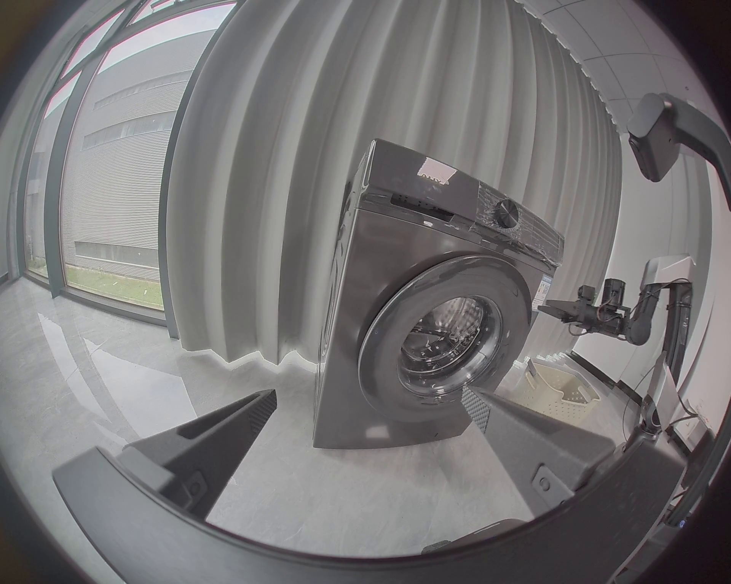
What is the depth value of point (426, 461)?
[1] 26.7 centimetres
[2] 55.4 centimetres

2

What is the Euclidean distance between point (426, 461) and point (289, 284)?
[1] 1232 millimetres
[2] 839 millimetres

2

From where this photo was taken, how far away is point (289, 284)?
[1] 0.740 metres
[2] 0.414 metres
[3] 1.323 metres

1

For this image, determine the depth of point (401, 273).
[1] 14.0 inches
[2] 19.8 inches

1

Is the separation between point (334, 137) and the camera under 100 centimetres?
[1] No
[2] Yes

2

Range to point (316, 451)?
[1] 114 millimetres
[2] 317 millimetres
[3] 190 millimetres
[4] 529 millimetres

4

